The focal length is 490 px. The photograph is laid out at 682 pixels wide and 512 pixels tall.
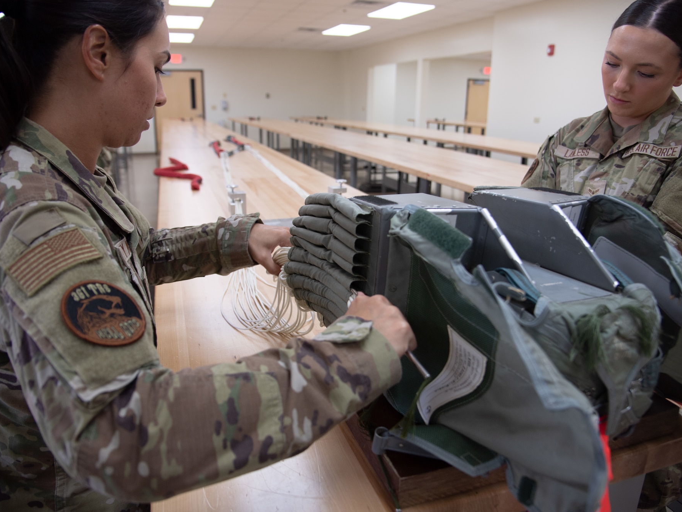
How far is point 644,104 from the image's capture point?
4.30 ft

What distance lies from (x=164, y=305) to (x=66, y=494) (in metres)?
0.61

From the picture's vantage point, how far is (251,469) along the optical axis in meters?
0.55

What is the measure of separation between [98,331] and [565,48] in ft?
24.2

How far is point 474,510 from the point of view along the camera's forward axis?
2.18ft

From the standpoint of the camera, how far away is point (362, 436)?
0.76 m

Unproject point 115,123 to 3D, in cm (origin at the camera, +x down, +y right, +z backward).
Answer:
(-21, -36, -78)

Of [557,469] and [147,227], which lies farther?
[147,227]

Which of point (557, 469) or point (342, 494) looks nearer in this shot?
point (557, 469)

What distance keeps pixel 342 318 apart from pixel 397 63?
39.9ft

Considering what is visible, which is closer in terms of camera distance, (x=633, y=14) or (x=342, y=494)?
(x=342, y=494)

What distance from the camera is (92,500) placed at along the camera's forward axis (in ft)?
2.51

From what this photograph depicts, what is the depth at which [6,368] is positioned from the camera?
694mm

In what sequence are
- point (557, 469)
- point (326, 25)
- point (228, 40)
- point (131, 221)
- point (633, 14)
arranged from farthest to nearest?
point (228, 40) → point (326, 25) → point (633, 14) → point (131, 221) → point (557, 469)

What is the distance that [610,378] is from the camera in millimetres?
544

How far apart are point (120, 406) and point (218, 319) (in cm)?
71

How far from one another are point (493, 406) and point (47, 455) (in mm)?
664

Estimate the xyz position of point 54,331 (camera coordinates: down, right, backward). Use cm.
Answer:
(8, -30, -51)

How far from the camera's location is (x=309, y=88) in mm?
13691

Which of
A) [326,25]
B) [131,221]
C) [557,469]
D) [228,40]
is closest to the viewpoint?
[557,469]

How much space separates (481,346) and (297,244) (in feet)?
1.62

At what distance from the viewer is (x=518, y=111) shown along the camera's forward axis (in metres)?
7.53

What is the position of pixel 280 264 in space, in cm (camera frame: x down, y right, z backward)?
(2, -14, -111)
